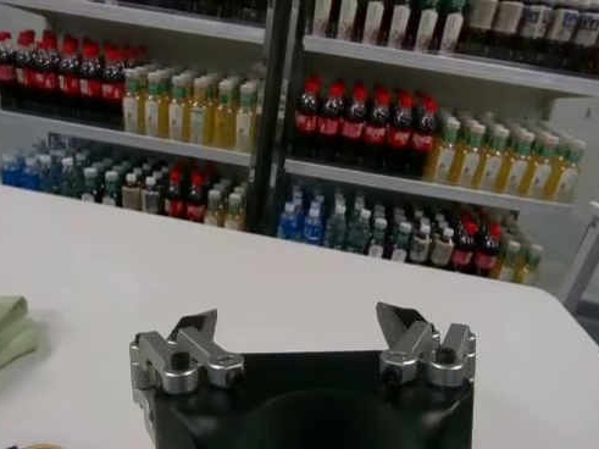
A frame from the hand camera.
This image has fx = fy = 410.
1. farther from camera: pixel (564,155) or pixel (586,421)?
pixel (564,155)
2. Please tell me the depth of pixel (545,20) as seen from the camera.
112.0 cm
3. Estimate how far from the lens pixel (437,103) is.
147.1 cm
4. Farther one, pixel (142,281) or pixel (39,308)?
pixel (142,281)
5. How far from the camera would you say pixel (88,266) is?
44.1 cm
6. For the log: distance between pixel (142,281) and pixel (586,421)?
44.1 cm
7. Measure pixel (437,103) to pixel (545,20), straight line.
41.1 cm
